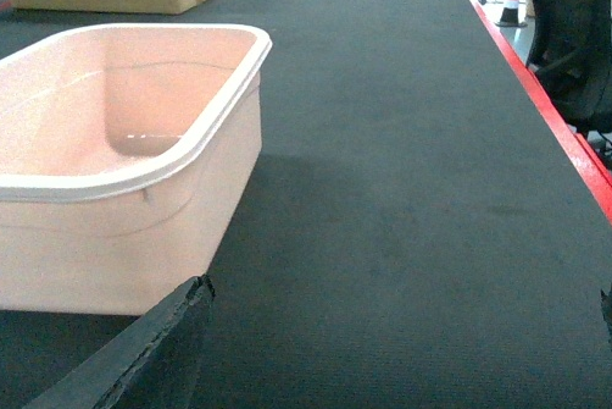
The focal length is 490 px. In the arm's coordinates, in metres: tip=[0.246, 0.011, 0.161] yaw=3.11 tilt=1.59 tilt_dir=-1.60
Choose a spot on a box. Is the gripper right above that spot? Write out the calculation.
Box: pixel (98, 230)
Spot straight below the gripper: below the image
Error right in the image ≈ -0.174 m
Error up in the image ≈ 0.171 m
Image right, in the arm's axes = (cos(yaw), sin(yaw)) = (cos(3.11), sin(3.11)) = (-1.000, 0.032)
Image up, in the arm's axes = (-sin(yaw), cos(yaw)) = (-0.032, -1.000)
Move = error right * image right + error up * image up = -0.174 * (-1.000, 0.032) + 0.171 * (-0.032, -1.000) = (0.169, -0.177) m
New position = tip + move = (0.246, 0.011) + (0.169, -0.177) = (0.415, -0.166) m
Distance to move = sqrt(0.169^2 + (-0.177)^2) = 0.245 m
Lined up (within 0.02 m)? 0.245 >= 0.02, so no
